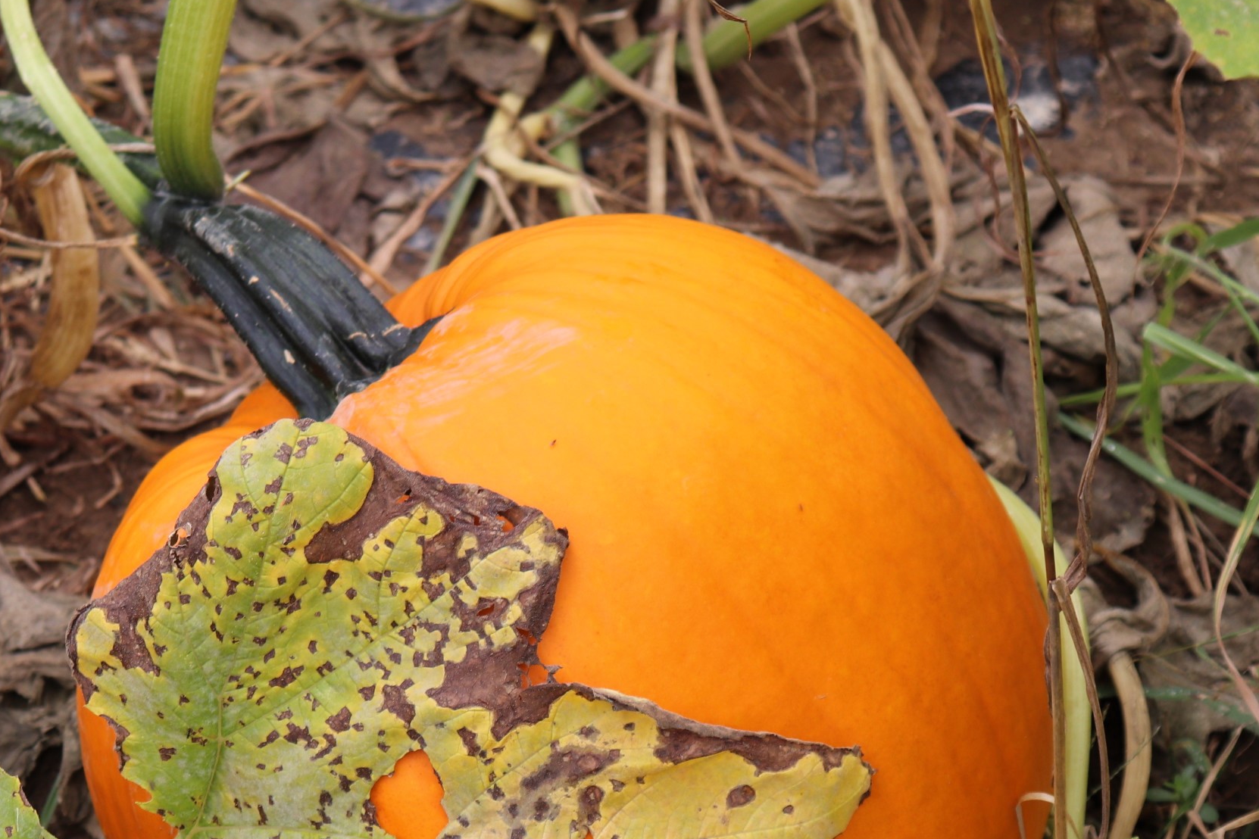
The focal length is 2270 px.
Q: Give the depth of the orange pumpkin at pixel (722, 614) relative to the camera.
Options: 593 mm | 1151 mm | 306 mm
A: 593 mm
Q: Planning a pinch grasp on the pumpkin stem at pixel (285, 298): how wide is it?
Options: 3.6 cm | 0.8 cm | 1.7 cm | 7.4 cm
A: 3.6 cm
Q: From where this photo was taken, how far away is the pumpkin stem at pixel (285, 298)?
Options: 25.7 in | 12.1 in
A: 25.7 in
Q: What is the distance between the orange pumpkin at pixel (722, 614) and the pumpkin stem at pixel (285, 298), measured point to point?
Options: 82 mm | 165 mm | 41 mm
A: 165 mm
